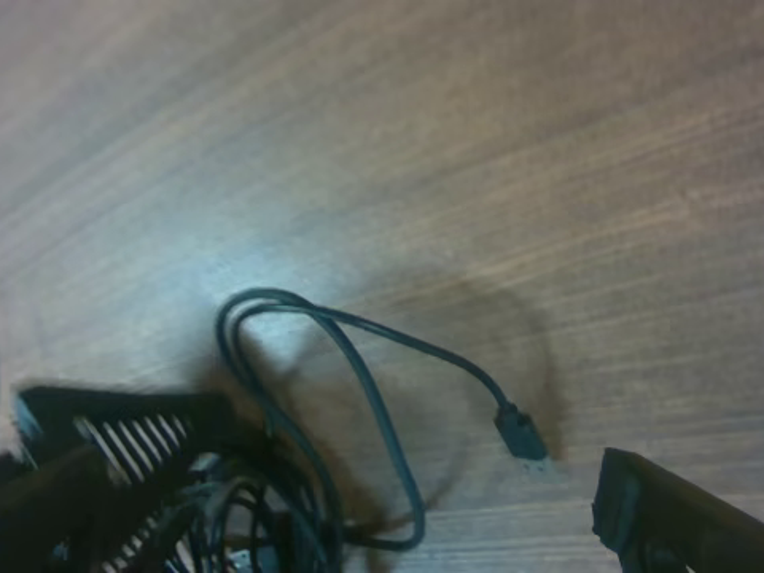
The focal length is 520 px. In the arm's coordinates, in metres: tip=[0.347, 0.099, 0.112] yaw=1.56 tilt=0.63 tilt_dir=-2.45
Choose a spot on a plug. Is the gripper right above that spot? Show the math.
Plug: at (514, 424)
Where the gripper would land: (491, 386)
Gap right in the image ≈ 0.011 m
Gap up in the image ≈ -0.011 m
Image right, in the arm's axes = (cos(yaw), sin(yaw)) = (cos(1.56), sin(1.56)) = (0.011, 1.000)
Image up, in the arm's axes = (-sin(yaw), cos(yaw)) = (-1.000, 0.011)
Move = gap right * image right + gap up * image up = 0.011 * (0.011, 1.000) + (-0.011) * (-1.000, 0.011) = (0.011, 0.011) m
Goal = tip + move = (0.347, 0.099) + (0.011, 0.011) = (0.358, 0.110) m
Distance to move = sqrt(0.011^2 + 0.011^2) = 0.016 m
Lined up (within 0.02 m)? 0.016 < 0.02, so yes
